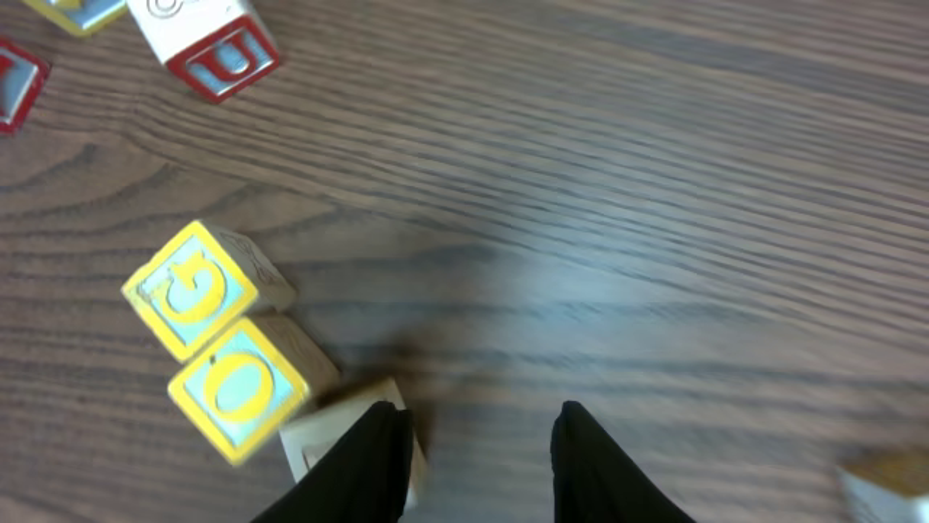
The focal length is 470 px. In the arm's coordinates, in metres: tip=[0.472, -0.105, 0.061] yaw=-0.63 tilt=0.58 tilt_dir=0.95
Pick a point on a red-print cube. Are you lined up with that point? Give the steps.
Red-print cube: at (23, 70)
Going straight down, the gripper lands at: (463, 387)
Gap right in the picture ≈ -0.158 m
Gap up in the picture ≈ 0.109 m
Picture right, in the arm's axes = (cos(yaw), sin(yaw)) = (cos(-0.63), sin(-0.63)) = (0.808, -0.589)
Picture up, in the arm's axes = (-sin(yaw), cos(yaw)) = (0.589, 0.808)
Move = gap right · picture right + gap up · picture up = -0.158 · (0.808, -0.589) + 0.109 · (0.589, 0.808) = (-0.063, 0.181) m
Target = tip + move = (0.472, -0.105) + (-0.063, 0.181) = (0.409, 0.076) m
Length of the move = √((-0.063)² + 0.181²) = 0.192 m
Lined up (within 0.02 m)? 0.192 ≥ 0.02, so no
